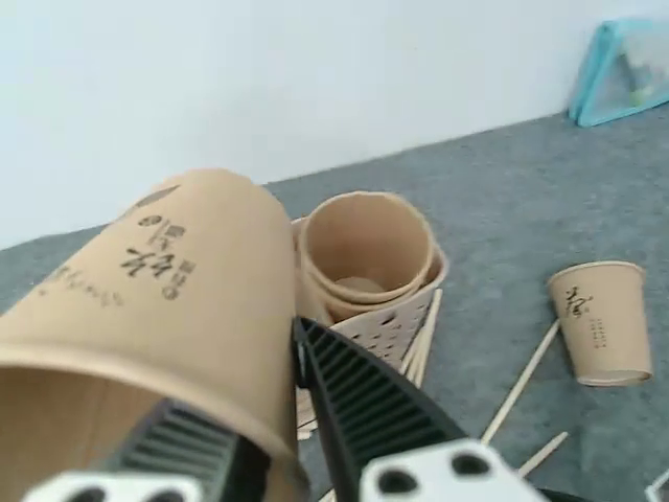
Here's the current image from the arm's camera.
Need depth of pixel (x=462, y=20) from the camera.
Pixel (x=462, y=20) sits about 46.8 cm away.
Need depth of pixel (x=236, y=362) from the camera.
Pixel (x=236, y=362) sits about 9.6 cm away.
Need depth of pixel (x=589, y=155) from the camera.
Pixel (x=589, y=155) sits about 57.2 cm away.
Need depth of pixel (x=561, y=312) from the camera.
Pixel (x=561, y=312) sits about 43.4 cm away.
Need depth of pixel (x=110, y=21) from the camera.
Pixel (x=110, y=21) sits about 36.2 cm away.
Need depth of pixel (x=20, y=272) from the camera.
Pixel (x=20, y=272) sits about 45.2 cm away.
